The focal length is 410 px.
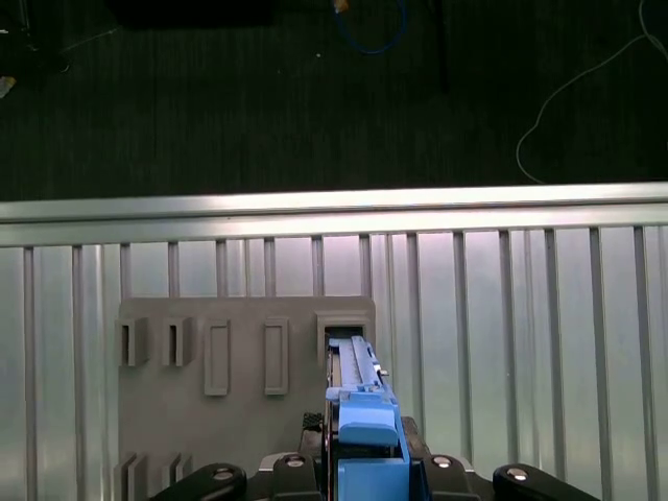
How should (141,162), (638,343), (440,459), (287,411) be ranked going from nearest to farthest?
(440,459), (287,411), (638,343), (141,162)

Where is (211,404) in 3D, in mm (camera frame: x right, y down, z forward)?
(-99, 120, 330)

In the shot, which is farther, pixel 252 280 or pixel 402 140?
pixel 402 140

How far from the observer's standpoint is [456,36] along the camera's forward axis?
1.201 m

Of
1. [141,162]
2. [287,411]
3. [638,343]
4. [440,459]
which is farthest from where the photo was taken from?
[141,162]

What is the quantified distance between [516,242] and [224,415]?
0.281 m

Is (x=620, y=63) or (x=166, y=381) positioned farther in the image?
(x=620, y=63)

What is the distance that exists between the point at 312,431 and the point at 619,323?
33.1 centimetres

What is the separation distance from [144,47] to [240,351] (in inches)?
45.82

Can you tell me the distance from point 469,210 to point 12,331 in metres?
0.391

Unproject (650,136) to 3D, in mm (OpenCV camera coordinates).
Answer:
(949, -359, 1224)

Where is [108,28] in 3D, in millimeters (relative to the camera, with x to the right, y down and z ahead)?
(-643, -645, 1159)

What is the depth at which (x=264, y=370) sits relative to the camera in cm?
33.0

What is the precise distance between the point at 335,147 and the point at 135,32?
65.7 centimetres

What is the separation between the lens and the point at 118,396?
1.084 ft

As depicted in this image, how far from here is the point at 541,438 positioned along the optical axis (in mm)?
347

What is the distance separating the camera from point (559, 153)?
3.964 feet

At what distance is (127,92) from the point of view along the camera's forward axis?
3.804ft

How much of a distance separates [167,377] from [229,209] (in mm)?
145

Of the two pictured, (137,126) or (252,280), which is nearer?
(252,280)

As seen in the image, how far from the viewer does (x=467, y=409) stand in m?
0.346

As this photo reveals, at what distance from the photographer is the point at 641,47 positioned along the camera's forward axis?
4.040 feet

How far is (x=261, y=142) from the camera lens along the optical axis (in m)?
1.172
